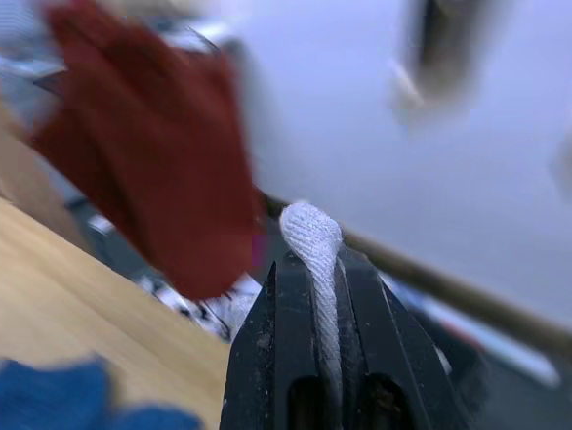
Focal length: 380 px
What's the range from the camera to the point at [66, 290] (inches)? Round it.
12

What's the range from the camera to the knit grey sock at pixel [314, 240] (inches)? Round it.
3

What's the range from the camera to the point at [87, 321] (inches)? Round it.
11

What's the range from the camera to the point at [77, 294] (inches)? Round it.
12

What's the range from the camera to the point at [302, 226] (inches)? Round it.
3

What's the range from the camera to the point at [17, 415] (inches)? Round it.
9

